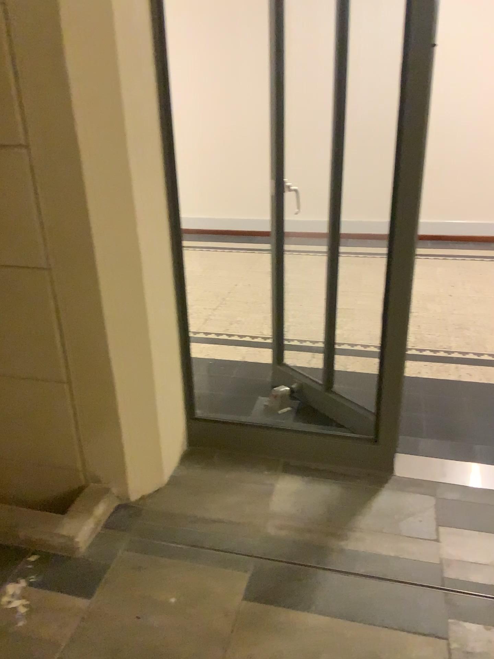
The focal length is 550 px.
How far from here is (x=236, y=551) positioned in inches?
73.3

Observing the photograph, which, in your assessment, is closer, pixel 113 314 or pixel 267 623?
pixel 267 623

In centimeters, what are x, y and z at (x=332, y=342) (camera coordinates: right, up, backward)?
(39, -9, -251)

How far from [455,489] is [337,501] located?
0.47 metres

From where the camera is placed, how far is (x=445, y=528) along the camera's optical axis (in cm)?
193

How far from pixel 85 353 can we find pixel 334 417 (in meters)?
1.07

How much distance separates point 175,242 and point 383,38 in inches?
38.5

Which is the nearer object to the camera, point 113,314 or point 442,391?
point 113,314

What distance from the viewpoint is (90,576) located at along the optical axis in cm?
178

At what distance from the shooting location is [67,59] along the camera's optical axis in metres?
1.54

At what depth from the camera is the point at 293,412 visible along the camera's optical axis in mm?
2605

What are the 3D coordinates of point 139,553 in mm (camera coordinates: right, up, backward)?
(-366, -790, -1868)

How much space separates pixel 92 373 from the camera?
1.95 m

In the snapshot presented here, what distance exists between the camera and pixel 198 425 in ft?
8.16

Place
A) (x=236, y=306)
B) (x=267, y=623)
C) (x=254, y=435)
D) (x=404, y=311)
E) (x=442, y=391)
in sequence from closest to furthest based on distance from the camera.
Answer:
(x=267, y=623)
(x=404, y=311)
(x=254, y=435)
(x=442, y=391)
(x=236, y=306)

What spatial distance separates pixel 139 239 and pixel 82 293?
263mm

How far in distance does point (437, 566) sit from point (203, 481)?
0.92m

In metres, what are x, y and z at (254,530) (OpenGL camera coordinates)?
(0.03, -0.74, -1.95)

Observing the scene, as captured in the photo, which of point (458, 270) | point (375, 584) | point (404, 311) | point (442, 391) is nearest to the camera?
point (375, 584)

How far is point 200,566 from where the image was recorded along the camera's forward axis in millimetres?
1807

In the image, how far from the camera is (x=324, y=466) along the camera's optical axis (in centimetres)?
227

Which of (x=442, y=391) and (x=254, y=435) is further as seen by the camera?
(x=442, y=391)

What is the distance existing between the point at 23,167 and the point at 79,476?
3.87 feet
